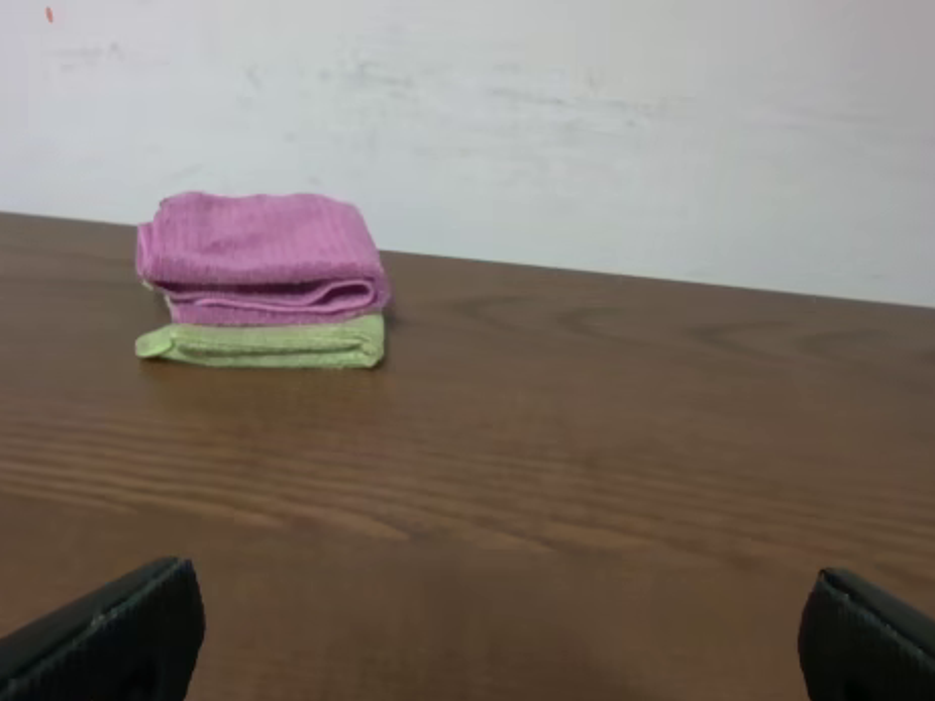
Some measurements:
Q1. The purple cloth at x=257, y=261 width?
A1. 15.2 cm

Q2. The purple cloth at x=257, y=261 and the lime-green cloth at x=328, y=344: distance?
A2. 7.0 cm

